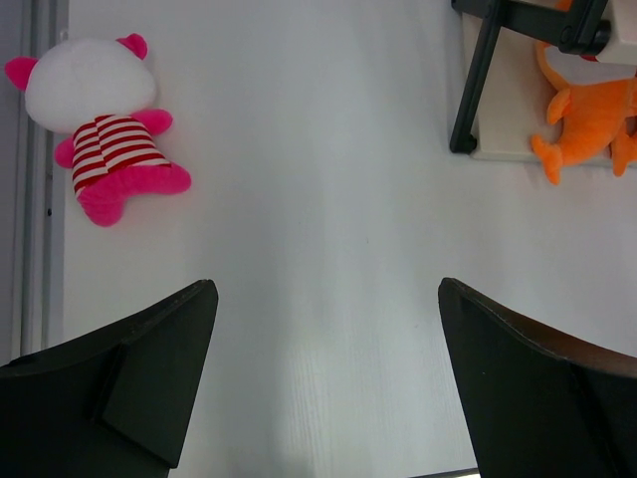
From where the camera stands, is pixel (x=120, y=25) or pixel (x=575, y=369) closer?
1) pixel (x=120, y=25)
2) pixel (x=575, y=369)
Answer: 2)
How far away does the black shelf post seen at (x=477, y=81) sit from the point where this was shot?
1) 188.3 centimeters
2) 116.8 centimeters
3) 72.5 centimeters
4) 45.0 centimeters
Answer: 4)
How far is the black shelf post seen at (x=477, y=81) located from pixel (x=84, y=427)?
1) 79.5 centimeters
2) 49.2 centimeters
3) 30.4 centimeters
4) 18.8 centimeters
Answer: 2)
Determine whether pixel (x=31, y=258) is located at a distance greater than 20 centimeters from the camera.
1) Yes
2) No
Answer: 1)
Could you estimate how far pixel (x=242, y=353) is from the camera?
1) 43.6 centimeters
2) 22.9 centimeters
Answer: 1)
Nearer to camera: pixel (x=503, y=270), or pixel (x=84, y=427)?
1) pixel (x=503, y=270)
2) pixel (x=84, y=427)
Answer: 2)
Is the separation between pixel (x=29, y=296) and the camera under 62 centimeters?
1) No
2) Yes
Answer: 2)
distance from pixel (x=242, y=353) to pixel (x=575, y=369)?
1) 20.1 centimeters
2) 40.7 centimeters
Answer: 2)
